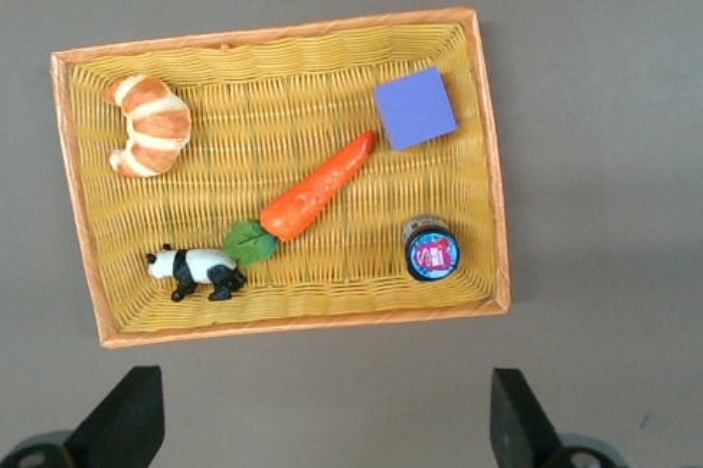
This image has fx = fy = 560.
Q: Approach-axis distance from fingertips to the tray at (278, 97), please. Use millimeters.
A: 413 millimetres
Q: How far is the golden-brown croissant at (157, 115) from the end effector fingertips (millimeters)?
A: 419 millimetres
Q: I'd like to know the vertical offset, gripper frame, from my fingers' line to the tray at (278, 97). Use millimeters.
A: up: 121 millimetres
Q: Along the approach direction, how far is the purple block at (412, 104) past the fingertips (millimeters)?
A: 350 millimetres
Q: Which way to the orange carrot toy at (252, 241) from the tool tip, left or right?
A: left
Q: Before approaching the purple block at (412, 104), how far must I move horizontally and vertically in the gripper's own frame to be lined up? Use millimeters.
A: right: 56 millimetres / up: 109 millimetres
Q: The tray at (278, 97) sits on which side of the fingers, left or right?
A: left
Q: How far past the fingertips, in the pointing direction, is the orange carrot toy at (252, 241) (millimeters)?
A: 380 millimetres
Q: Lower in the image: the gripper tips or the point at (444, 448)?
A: the point at (444, 448)
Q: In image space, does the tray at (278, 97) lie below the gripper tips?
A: no
